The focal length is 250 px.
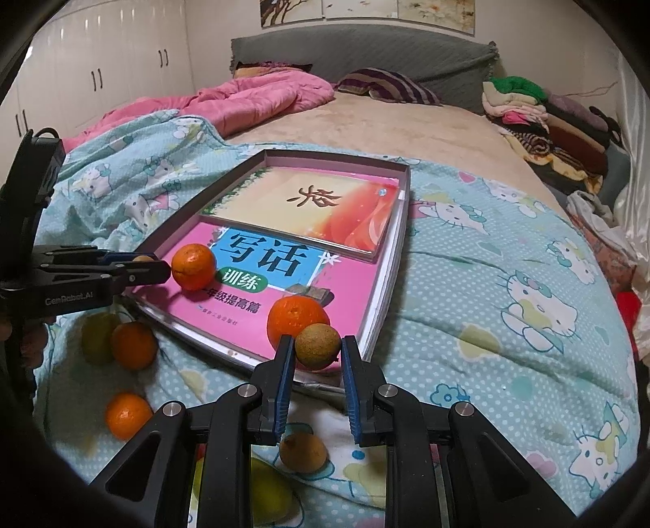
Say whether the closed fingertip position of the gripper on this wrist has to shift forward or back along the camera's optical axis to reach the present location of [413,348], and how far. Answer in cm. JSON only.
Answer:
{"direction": "forward", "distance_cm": 2.7}

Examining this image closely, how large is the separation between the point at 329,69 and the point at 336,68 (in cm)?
6.2

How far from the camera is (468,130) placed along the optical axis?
0.68 meters

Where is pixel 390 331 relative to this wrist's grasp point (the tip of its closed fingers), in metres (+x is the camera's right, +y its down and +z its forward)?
(0.048, 0.001, 0.039)

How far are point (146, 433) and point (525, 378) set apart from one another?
0.22 m

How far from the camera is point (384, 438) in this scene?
66 mm

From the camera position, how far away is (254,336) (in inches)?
6.60

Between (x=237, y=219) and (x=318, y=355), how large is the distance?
192 mm

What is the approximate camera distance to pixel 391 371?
0.485ft

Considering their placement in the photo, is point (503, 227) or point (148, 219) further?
point (148, 219)

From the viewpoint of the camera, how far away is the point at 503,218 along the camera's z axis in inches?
10.54

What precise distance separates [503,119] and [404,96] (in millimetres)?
613

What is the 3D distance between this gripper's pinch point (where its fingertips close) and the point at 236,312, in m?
0.08

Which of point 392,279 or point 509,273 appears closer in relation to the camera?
point 392,279

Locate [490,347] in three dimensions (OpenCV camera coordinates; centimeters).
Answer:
(12.1, 4.9, 14.4)

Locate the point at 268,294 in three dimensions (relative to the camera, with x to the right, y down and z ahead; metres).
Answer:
(-0.041, 0.013, 0.193)

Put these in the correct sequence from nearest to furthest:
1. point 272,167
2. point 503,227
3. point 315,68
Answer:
point 503,227, point 272,167, point 315,68

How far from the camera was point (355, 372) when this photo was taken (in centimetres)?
9.2

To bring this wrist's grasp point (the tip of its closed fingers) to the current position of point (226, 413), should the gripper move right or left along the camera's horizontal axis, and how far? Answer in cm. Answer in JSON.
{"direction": "left", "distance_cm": 3.0}

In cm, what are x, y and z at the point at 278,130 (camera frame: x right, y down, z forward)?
(-10.9, -37.7, 55.6)

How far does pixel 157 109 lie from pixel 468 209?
1.13m

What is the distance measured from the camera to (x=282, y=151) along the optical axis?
13.91 inches

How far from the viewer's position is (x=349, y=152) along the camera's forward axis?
1.347ft

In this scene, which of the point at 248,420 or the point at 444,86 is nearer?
the point at 248,420

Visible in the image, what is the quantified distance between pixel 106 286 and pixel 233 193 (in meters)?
0.22

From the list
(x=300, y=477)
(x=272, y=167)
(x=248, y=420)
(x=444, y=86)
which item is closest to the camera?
(x=248, y=420)

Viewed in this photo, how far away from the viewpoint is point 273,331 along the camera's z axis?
140 mm
